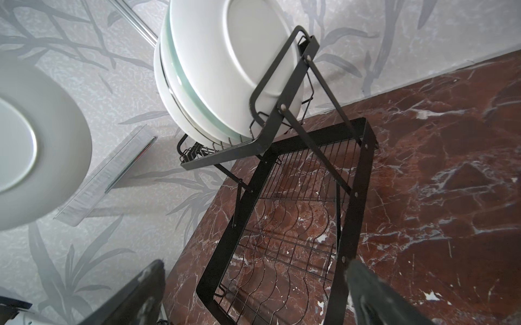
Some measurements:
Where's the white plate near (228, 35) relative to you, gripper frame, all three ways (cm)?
left 3; up 11; forward 15
